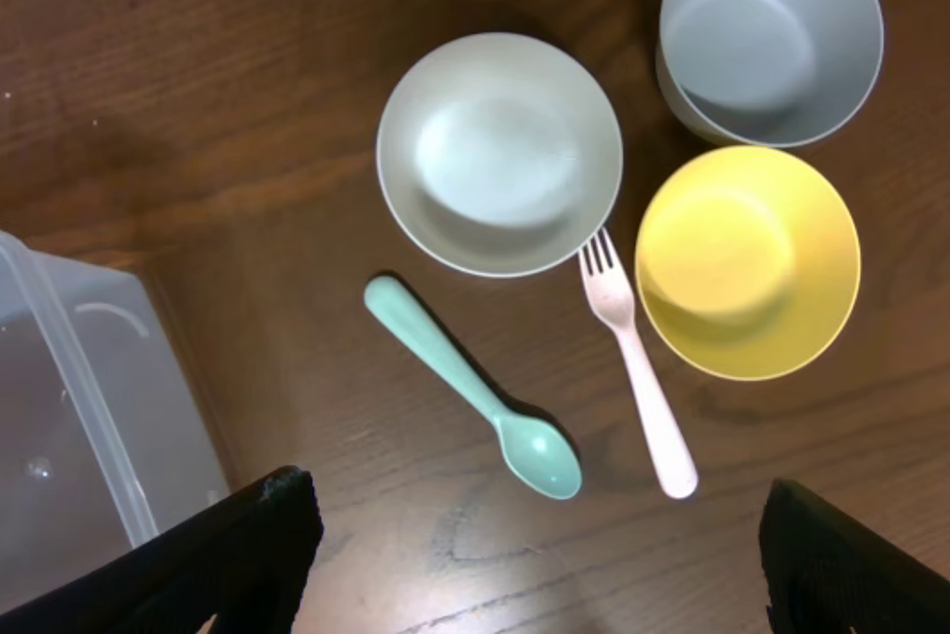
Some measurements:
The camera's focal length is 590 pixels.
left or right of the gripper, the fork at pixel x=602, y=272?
Right.
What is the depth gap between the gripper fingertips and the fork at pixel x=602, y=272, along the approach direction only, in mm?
Approx. 237 mm.
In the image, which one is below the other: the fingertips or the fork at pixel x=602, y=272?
The fingertips.
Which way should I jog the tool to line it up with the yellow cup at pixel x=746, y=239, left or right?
Right.
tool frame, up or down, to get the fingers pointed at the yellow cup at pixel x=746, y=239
Down.
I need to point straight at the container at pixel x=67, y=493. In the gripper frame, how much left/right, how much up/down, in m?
Left by 0.250 m, down by 0.147 m.
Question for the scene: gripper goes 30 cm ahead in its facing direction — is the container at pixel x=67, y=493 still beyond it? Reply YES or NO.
NO.
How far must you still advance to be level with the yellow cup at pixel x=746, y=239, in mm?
Approx. 252 mm.
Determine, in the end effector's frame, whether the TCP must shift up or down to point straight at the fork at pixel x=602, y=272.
Down.
